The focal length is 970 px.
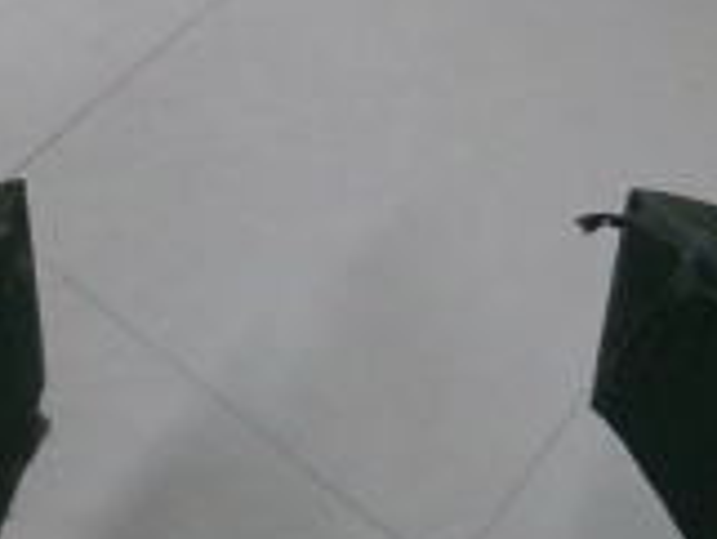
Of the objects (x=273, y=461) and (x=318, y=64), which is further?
(x=318, y=64)

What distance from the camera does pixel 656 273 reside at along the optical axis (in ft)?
0.334

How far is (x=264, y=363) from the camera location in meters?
0.143

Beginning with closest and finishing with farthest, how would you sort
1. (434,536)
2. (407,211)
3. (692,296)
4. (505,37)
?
(692,296), (434,536), (407,211), (505,37)

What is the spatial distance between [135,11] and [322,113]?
4.0 centimetres

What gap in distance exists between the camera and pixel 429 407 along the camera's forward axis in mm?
143

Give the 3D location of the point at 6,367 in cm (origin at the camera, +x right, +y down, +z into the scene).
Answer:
(-3.7, 1.0, 9.7)

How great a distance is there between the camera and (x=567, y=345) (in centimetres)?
15.1

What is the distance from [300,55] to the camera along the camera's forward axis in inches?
6.82

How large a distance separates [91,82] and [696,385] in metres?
0.114

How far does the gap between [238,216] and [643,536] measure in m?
0.077

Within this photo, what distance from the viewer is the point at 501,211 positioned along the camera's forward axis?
161 mm

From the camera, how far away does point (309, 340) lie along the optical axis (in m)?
0.146

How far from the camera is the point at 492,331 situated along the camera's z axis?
0.150m

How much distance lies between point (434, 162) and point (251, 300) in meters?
0.040

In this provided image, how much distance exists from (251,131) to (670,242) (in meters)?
0.083

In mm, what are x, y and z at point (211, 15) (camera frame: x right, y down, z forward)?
(-27, -45, 176)

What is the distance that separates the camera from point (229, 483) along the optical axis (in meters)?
0.133

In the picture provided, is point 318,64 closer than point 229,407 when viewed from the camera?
No

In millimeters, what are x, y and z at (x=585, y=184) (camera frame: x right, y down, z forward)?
(37, -14, 165)

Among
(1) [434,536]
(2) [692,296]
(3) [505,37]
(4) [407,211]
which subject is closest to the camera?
(2) [692,296]

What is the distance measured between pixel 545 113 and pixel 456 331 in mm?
46

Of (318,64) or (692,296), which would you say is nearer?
(692,296)
